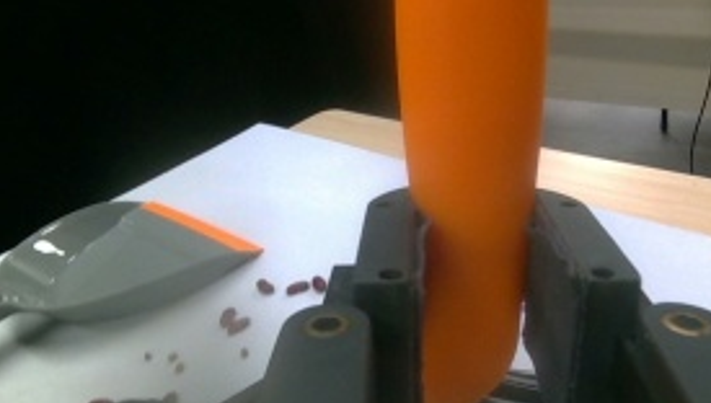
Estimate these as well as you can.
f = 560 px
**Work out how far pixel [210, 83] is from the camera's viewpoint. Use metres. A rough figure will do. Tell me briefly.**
The camera is separated from pixel [210, 83] by 1.07 m.

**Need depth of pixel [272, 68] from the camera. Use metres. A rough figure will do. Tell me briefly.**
The depth at pixel [272, 68] is 1.13 m.

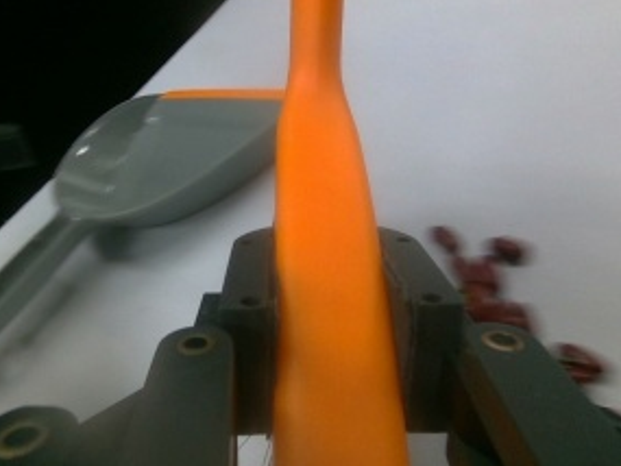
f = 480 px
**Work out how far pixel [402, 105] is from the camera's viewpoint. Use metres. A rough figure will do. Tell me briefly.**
The camera is separated from pixel [402, 105] by 0.26 m.

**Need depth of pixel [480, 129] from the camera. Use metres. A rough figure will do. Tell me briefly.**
The depth at pixel [480, 129] is 0.23 m.

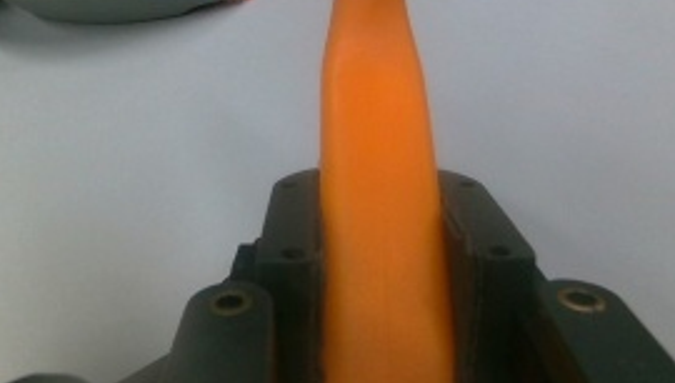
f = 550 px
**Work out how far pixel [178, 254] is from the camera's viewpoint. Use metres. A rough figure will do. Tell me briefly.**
The camera is separated from pixel [178, 254] by 0.20 m.

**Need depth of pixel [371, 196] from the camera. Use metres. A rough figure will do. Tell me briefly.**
The depth at pixel [371, 196] is 0.09 m.

